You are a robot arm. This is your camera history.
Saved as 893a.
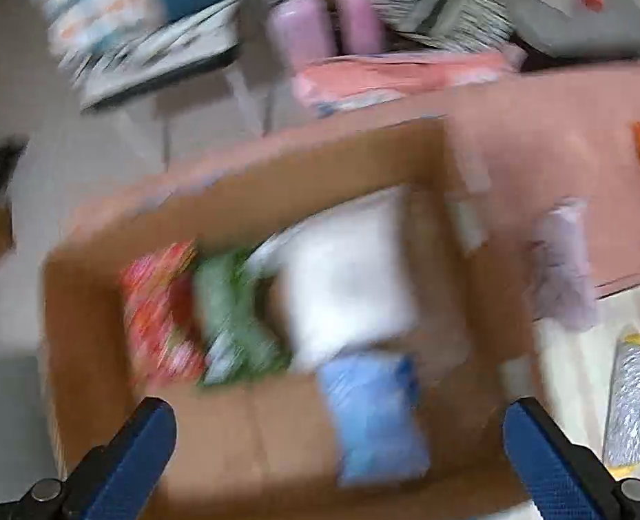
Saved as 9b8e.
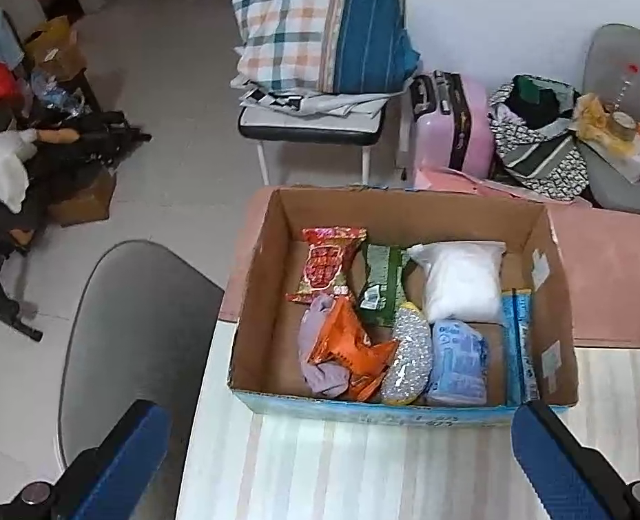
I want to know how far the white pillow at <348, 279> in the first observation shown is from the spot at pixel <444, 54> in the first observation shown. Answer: 78.7 cm.
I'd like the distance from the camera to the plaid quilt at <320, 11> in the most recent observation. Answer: 105.2 cm.
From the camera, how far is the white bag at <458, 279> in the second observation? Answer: 47.1 cm.
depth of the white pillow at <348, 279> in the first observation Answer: 29.5 cm.
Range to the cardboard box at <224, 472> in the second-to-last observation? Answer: 32.6 cm.
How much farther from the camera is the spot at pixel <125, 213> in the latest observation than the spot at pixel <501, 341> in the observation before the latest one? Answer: 142.6 cm.
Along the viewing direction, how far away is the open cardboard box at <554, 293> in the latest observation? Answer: 42.6 cm.
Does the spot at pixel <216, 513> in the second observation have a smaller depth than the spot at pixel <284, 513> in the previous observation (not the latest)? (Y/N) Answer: N.
